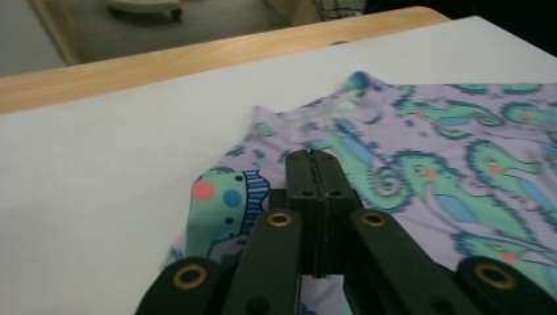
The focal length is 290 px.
> Given 50 cm, is the surface at x=297, y=108 nearer the camera than that? Reply YES or NO.
YES
> I want to know how far the folded sleeve cloth @ x=226, y=197 is from the camera. (Unit: cm)
11.9 cm
> In the actual world, the surface at x=205, y=197 is how far from the folded sleeve cloth @ x=226, y=197? (Unit: cm)
0.9 cm
> How far does the surface at x=327, y=95 lie from the point of view of this shot? (Unit: cm)
30.1 cm
> Which is closer: the surface at x=53, y=113, the surface at x=308, y=188?
the surface at x=308, y=188
> please estimate depth for the surface at x=205, y=197
(Unit: cm)
11.9 cm
